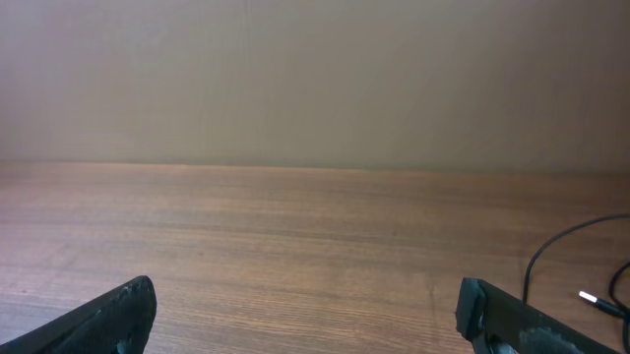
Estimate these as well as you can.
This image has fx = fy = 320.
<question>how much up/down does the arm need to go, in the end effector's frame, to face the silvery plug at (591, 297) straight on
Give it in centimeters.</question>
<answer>17 cm down</answer>
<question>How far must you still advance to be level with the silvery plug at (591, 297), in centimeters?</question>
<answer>17 cm</answer>
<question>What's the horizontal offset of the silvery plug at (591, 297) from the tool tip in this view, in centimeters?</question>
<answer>28 cm right</answer>
